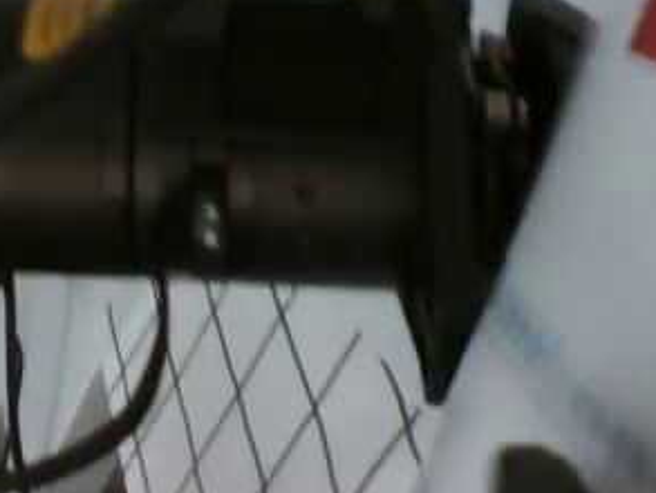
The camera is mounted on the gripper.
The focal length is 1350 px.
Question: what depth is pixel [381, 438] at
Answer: About 42.0 cm.

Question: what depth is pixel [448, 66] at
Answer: About 25.6 cm.

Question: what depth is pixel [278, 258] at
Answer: About 25.8 cm.

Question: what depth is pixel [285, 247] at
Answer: About 25.6 cm.

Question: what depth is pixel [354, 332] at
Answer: About 44.8 cm.

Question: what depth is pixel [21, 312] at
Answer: About 80.2 cm.

